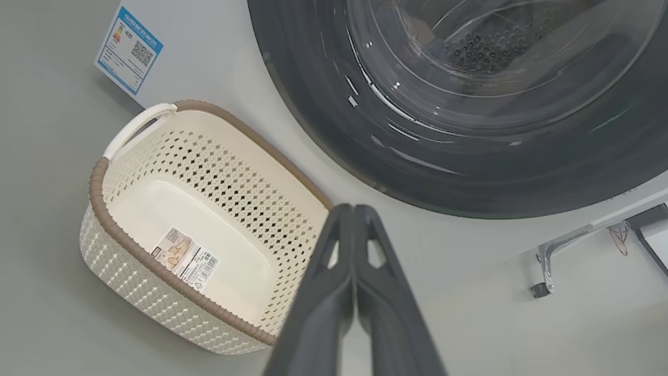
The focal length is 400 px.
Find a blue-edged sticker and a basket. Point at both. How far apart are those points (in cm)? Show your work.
Blue-edged sticker: at (131, 50), depth ≈ 51.3 cm
Basket: at (193, 177), depth ≈ 54.5 cm
Offset in the image plane ≈ 18.0 cm
Depth offset = 54.5 - 51.3 = 3.2 cm
Straight-line distance = √(offset in the image plane² + depth offset²) = √(18.0² + 3.2²) = 18.3 cm
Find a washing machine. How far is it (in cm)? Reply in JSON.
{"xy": [520, 36], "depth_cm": 41.5}
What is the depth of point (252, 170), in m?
0.53
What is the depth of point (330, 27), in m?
0.43
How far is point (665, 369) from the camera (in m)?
1.66
